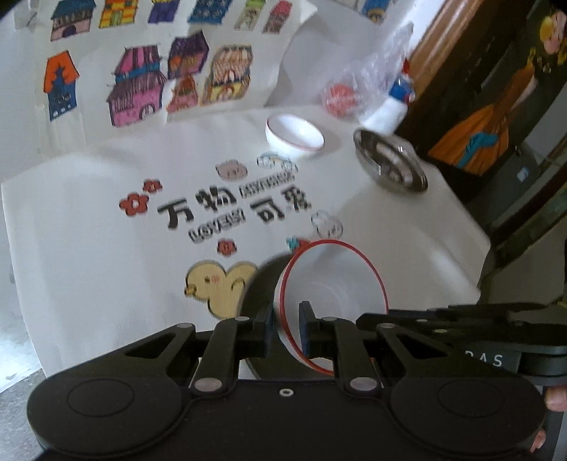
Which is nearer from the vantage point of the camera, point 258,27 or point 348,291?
point 348,291

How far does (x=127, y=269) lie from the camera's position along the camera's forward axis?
203 millimetres

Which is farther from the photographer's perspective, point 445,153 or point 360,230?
point 445,153

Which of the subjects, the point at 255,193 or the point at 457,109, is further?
the point at 457,109

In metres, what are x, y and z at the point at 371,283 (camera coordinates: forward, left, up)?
(0.183, -0.062, -0.028)

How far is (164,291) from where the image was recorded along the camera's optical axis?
0.207m

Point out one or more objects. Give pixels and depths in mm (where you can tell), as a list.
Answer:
- small white bowl (294, 133): 394 mm
- grey steel plate (260, 294)
- steel dish (390, 161): 475 mm

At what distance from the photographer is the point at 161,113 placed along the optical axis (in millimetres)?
314

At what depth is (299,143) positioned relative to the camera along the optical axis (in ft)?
1.295

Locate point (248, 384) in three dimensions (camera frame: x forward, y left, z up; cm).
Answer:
(5.9, 0.9, -3.5)

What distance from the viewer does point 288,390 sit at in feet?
0.190

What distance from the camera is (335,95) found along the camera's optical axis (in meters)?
0.487

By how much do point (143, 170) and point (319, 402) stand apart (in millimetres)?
302

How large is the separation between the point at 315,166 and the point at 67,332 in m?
0.377

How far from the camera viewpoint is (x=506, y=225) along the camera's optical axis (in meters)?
1.805

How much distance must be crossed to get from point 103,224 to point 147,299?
9.2 cm

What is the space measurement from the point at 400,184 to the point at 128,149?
1.336ft

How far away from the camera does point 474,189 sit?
4.137 feet
